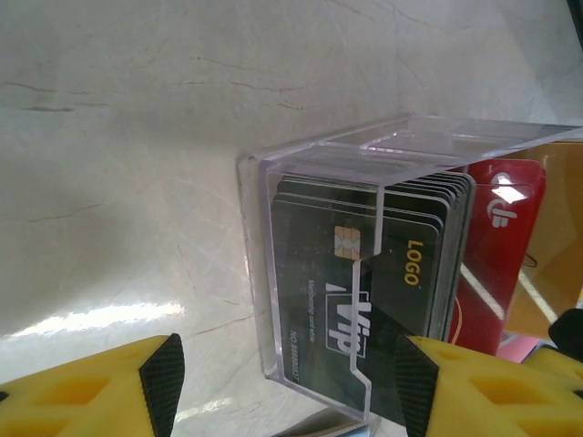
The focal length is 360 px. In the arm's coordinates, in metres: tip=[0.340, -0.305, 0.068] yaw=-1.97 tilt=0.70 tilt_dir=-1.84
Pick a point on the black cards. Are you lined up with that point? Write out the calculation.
Black cards: at (337, 273)
Going straight down, the gripper lands at: (202, 282)
Error right in the image: about 0.031 m
Error up in the image: about 0.007 m
Image right, in the arm's axes = (cos(yaw), sin(yaw)) = (cos(-1.97), sin(-1.97)) = (-0.389, -0.921)
Image up, in the arm's axes = (-sin(yaw), cos(yaw)) = (0.921, -0.389)
Move = error right * image right + error up * image up = 0.031 * (-0.389, -0.921) + 0.007 * (0.921, -0.389) = (-0.006, -0.031) m
Goal = tip + move = (0.340, -0.305) + (-0.006, -0.031) = (0.334, -0.336) m
Length of the move = sqrt((-0.006)^2 + (-0.031)^2) = 0.032 m
Lined up (within 0.02 m)? 0.032 >= 0.02, so no
